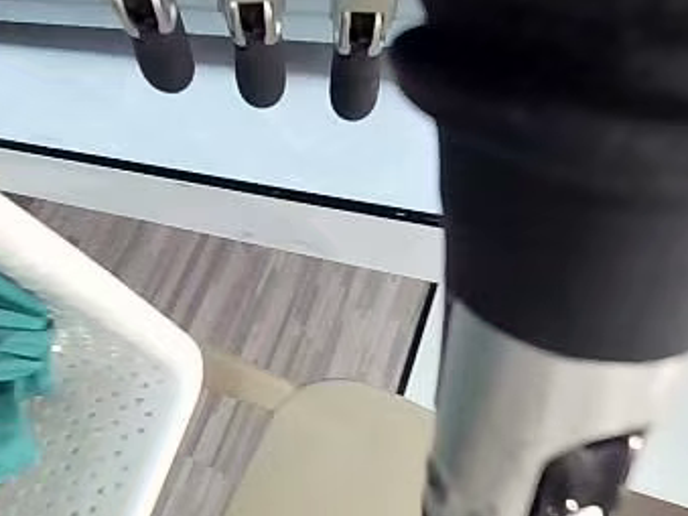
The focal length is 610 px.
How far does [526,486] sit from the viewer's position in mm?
79

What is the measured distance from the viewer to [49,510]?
29.3 centimetres

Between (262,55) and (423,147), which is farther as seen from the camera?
(423,147)

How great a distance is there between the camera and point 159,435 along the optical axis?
30.1cm

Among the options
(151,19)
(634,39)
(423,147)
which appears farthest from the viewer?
(423,147)

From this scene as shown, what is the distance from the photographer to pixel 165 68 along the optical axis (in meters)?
0.155

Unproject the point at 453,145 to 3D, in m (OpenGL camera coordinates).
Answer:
(0.011, 0.012, -0.062)

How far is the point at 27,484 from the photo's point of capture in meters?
0.297

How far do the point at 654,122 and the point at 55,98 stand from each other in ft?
2.175

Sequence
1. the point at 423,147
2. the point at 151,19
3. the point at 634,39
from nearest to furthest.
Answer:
the point at 634,39, the point at 151,19, the point at 423,147

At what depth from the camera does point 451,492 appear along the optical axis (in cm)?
8.6

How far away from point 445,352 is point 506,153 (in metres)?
0.033

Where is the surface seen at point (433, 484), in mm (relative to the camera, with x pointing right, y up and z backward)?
(14, -35, -96)

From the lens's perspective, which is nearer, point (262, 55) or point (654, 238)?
point (654, 238)

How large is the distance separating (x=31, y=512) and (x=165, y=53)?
9.81 inches

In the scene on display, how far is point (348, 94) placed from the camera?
0.155 metres

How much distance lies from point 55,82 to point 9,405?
0.464m

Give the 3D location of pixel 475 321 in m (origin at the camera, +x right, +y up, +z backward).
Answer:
(0.015, -0.007, -0.072)

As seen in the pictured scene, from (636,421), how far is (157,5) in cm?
12.1

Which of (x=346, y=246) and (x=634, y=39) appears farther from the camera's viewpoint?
(x=346, y=246)

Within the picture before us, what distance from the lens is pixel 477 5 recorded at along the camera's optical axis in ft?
0.179

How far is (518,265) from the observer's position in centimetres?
6.3

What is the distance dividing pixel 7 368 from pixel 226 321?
1128 millimetres
